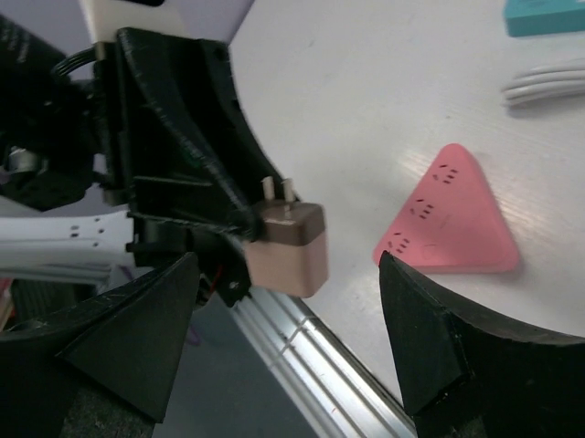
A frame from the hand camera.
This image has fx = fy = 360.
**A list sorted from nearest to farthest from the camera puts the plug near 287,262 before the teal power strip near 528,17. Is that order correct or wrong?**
Correct.

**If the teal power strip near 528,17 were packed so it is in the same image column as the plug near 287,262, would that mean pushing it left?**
Yes.

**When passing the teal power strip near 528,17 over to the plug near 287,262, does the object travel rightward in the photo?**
No.

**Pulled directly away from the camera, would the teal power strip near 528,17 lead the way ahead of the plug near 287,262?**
Yes.

